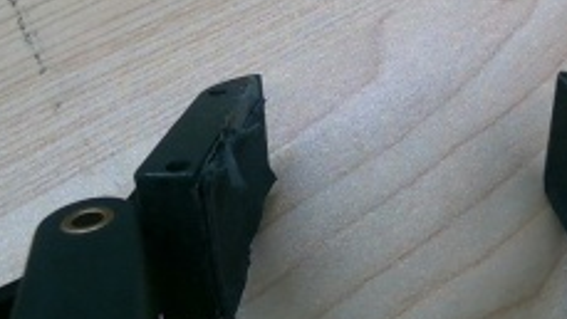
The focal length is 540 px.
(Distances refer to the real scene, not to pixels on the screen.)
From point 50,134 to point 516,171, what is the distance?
9.7 centimetres

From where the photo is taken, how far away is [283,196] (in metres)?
0.11

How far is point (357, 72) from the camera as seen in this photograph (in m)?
0.12

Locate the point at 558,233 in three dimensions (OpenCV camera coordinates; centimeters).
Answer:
(5.3, 1.4, 9.7)

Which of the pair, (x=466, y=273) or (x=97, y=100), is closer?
(x=466, y=273)

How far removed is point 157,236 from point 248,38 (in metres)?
0.06

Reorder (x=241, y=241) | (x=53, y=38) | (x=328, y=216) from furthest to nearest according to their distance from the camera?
(x=53, y=38) → (x=328, y=216) → (x=241, y=241)

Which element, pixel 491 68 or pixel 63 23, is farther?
pixel 63 23

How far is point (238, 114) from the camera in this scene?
8.6cm

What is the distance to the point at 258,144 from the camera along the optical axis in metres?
0.09

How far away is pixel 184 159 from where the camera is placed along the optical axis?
7.3 centimetres

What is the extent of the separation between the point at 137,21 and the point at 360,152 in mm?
62

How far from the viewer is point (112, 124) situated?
0.12 metres

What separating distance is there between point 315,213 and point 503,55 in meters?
0.06

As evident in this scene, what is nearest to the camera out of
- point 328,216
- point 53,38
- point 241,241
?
point 241,241

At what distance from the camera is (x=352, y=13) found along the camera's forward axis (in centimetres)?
12.4

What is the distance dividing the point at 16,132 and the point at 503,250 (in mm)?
103

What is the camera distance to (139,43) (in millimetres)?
129

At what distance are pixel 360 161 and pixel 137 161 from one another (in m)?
0.05

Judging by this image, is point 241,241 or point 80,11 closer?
point 241,241

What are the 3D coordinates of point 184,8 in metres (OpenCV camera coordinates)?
(-0.023, -0.036, 0.131)

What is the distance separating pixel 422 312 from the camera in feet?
0.31

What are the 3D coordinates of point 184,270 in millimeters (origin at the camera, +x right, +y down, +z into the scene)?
(-13, 15, 75)
